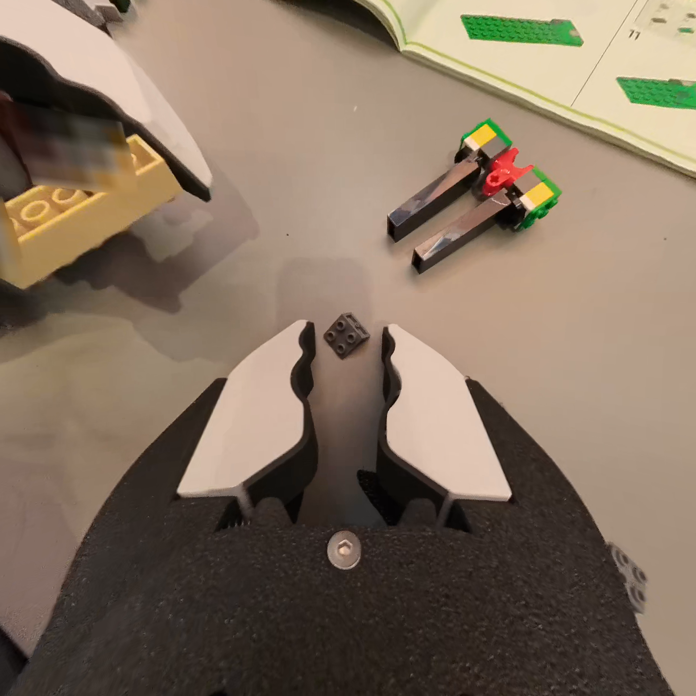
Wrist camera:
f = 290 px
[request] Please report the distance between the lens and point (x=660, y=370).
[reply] 5.3in.
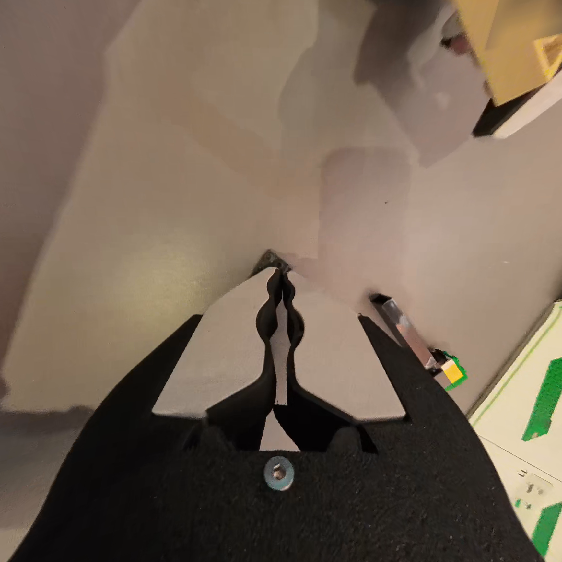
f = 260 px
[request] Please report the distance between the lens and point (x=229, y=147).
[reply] 5.7in.
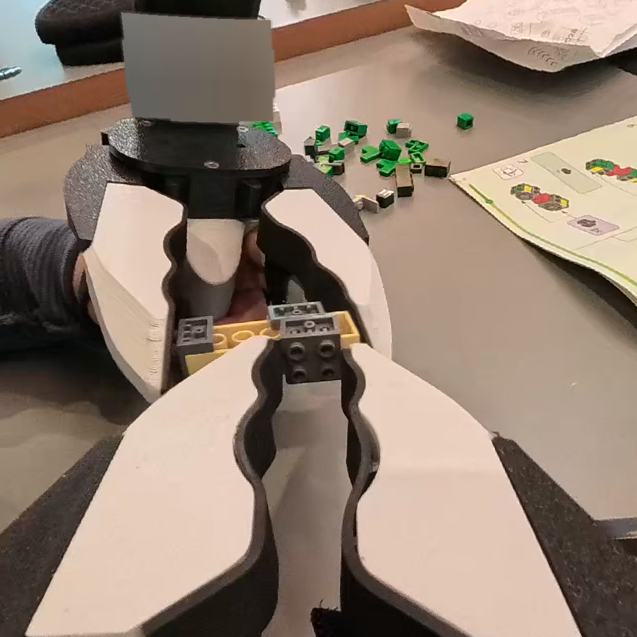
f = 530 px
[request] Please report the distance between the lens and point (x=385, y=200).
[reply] 14.5in.
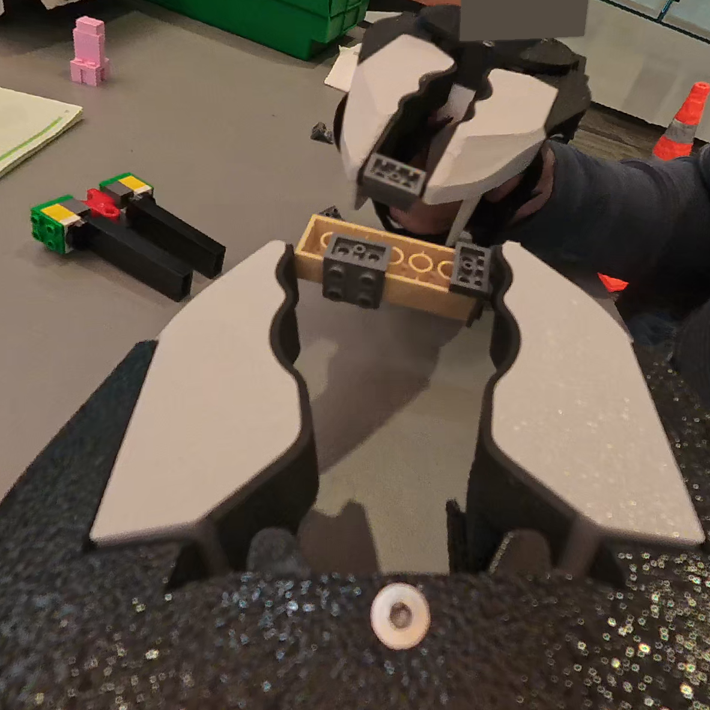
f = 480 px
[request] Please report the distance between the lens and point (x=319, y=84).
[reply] 18.1in.
